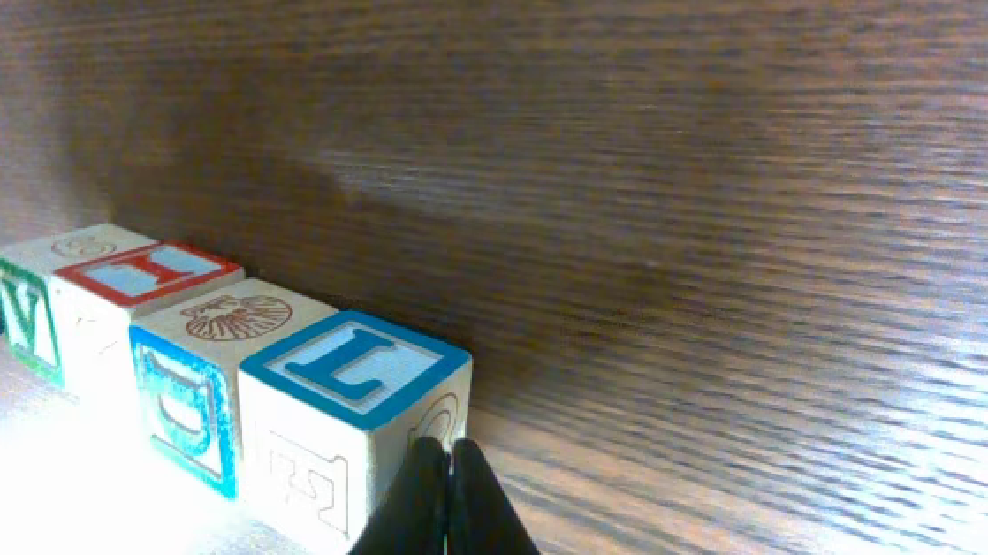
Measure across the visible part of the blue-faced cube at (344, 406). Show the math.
Real size ~ 4.2 cm
Opposite edges: (250, 501), (417, 334)
Apparent size = sqrt((417 - 250)**2 + (501 - 334)**2) = 236 px
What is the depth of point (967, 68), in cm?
6.3
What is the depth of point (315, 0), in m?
0.105
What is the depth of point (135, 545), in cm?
21.1
